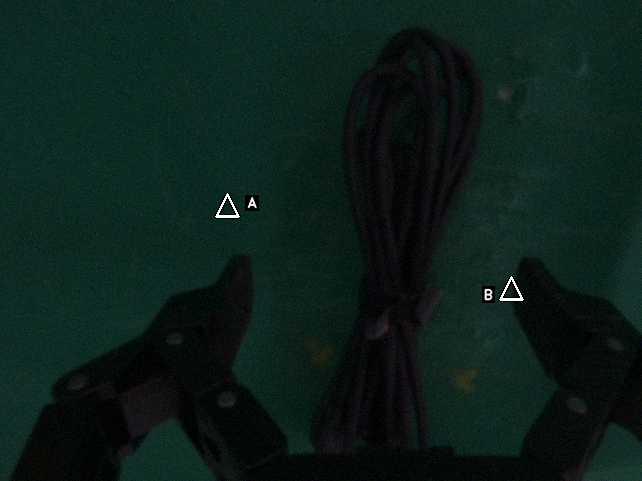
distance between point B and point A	117 mm
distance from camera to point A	177 mm
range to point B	167 mm
